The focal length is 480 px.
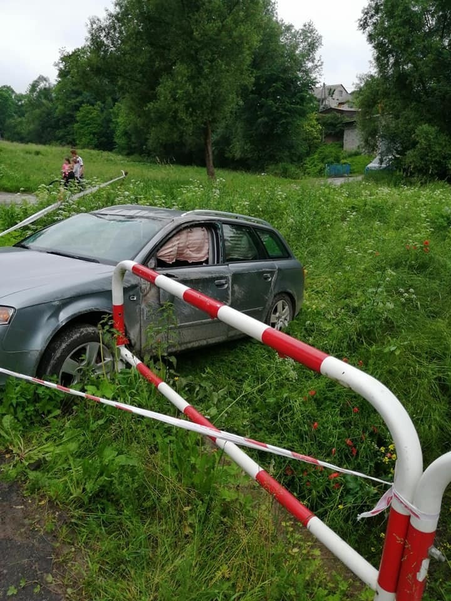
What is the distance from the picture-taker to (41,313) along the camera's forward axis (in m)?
3.24

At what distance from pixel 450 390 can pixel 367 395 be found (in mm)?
3851

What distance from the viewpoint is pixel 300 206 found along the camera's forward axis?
11.6 meters

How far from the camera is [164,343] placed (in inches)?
152

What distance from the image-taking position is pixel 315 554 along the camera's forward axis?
8.32 feet

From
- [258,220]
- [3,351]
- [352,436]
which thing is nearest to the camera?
[3,351]

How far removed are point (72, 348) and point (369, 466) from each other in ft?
7.99

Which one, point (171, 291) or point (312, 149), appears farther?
point (312, 149)

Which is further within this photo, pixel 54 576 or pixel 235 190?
pixel 235 190

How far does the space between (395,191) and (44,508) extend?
14.3 meters

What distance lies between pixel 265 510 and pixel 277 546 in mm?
261

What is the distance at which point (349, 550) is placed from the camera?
5.36 ft

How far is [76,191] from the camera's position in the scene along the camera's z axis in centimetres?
1009

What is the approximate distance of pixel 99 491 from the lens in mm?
2525

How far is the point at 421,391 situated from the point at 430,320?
177 cm

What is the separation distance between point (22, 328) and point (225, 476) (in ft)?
5.27

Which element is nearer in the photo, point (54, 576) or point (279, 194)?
point (54, 576)

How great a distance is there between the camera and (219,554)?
2227mm

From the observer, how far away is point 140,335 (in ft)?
13.0

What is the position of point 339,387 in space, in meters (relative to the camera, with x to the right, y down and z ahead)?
(1.06, 0.81, 4.52)

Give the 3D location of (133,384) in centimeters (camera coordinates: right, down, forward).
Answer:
(-63, 57, 330)

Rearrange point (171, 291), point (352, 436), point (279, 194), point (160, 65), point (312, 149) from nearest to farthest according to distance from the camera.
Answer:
1. point (171, 291)
2. point (352, 436)
3. point (279, 194)
4. point (160, 65)
5. point (312, 149)

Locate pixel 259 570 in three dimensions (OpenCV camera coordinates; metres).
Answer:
(0.15, 1.19, 2.14)
